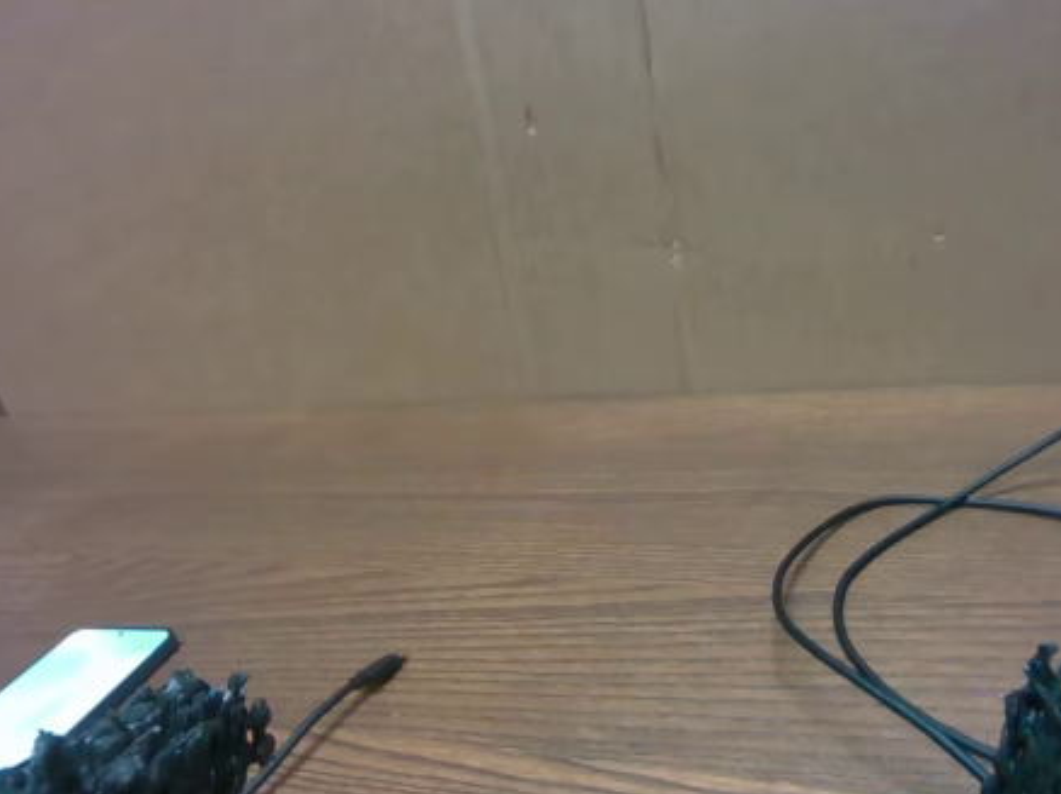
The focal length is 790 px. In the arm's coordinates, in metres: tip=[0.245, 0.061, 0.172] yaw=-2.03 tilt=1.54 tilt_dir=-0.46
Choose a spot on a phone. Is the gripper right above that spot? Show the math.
Phone: at (98, 664)
Where the gripper would land: below the image
Offset right in the image ≈ -0.320 m
Offset up in the image ≈ 0.255 m
Image right, in the arm's axes = (cos(yaw), sin(yaw)) = (cos(-2.03), sin(-2.03)) = (-0.443, -0.896)
Image up, in the arm's axes = (-sin(yaw), cos(yaw)) = (0.896, -0.443)
Move = offset right × image right + offset up × image up = -0.320 × (-0.443, -0.896) + 0.255 × (0.896, -0.443) = (0.370, 0.174) m
Goal = tip + move = (0.245, 0.061) + (0.370, 0.174) = (0.615, 0.235) m
Length of the move = √(0.370² + 0.174²) = 0.409 m
Lined up (within 0.02 m)? 0.409 ≥ 0.02, so no
